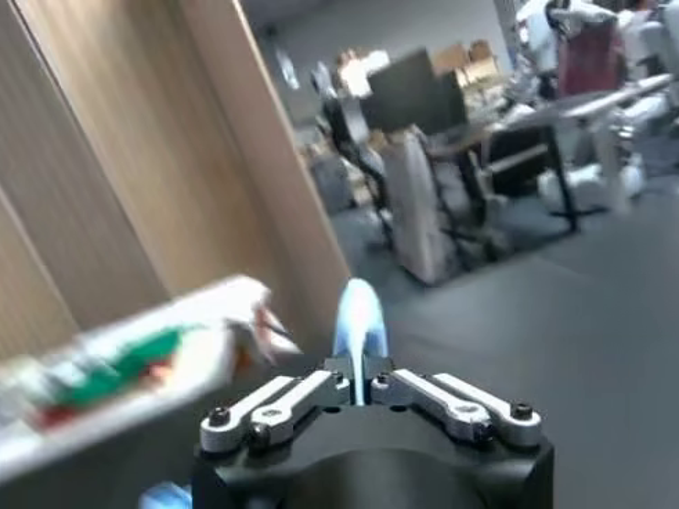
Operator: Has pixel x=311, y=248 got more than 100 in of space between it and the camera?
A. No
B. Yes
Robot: A. No
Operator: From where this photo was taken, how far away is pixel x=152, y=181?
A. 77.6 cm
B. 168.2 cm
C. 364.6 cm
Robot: B. 168.2 cm
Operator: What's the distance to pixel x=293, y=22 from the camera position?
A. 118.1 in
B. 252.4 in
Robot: B. 252.4 in
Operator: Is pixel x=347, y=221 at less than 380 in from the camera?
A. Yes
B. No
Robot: A. Yes
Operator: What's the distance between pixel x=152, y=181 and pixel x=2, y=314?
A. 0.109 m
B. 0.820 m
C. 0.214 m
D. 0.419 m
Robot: B. 0.820 m
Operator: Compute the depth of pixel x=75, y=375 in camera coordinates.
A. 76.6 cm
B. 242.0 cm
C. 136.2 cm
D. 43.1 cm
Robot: A. 76.6 cm
